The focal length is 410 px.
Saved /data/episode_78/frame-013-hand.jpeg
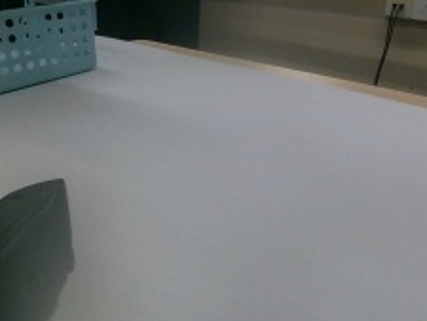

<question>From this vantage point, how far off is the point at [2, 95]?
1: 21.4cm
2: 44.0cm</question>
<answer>2</answer>
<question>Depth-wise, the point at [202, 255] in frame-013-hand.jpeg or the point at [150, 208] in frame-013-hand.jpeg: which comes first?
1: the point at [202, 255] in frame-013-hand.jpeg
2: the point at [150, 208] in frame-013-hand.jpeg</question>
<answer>1</answer>
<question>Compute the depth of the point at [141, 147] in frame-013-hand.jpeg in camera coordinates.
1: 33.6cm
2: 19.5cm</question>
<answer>1</answer>
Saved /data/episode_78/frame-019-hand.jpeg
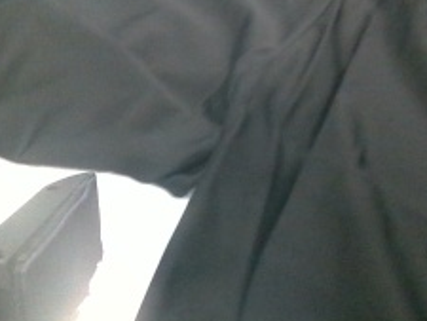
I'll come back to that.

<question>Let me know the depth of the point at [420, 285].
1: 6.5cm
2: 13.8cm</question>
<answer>2</answer>
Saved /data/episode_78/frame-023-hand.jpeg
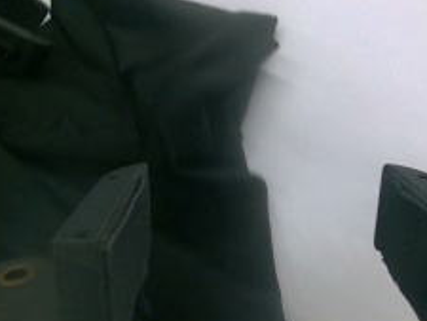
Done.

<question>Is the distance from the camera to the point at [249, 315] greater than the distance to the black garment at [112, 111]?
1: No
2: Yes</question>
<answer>1</answer>
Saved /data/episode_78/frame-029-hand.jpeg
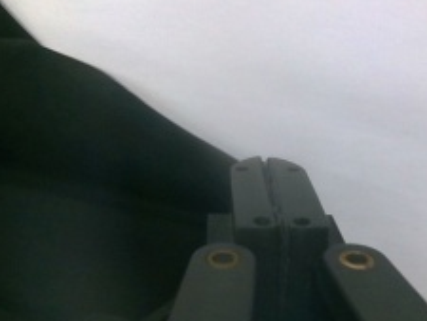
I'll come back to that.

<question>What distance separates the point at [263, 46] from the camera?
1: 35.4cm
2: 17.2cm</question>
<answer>2</answer>
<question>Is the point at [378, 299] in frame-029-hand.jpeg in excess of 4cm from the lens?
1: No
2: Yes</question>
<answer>2</answer>
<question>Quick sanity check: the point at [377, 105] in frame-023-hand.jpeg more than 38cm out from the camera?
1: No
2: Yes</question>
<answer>1</answer>
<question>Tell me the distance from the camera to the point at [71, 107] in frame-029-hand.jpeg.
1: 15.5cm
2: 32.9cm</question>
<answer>1</answer>
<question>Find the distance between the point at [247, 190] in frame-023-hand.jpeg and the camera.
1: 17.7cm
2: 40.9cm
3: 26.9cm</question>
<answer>1</answer>
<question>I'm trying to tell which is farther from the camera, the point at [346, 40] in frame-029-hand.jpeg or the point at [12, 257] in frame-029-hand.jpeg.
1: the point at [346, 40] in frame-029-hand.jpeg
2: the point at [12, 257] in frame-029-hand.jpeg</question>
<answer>1</answer>
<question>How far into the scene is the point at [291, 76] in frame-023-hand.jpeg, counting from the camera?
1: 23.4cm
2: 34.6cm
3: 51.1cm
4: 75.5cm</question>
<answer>1</answer>
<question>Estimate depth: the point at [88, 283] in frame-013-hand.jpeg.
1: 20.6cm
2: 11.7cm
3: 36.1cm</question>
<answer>1</answer>
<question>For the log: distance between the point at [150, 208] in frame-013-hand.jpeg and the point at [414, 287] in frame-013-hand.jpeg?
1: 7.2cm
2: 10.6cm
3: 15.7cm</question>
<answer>3</answer>
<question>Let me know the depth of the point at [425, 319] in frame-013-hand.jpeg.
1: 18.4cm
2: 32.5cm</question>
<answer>1</answer>
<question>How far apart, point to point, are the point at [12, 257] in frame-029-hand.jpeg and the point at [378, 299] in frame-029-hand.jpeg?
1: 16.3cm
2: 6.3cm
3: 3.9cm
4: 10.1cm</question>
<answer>4</answer>
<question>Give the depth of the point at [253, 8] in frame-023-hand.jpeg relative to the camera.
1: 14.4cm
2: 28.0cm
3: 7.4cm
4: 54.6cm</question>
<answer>2</answer>
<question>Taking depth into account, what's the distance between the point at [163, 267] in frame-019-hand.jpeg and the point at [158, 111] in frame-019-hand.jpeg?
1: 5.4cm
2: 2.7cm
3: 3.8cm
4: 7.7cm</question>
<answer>4</answer>
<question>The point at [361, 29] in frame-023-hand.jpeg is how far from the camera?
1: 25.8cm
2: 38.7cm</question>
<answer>1</answer>
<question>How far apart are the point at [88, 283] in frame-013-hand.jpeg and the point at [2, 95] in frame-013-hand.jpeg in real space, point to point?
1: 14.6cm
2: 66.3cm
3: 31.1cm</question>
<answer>3</answer>
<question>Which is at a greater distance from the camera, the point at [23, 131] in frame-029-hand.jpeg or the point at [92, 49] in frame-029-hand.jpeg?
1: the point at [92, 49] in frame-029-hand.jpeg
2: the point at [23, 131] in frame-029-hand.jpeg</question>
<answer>1</answer>
